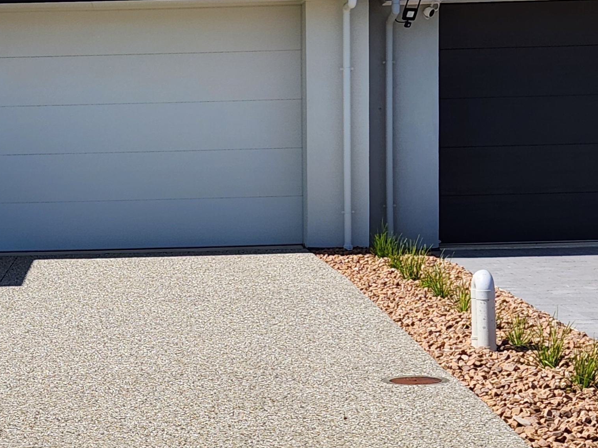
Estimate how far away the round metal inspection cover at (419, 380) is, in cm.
808.6
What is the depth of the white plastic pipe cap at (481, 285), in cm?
883.6
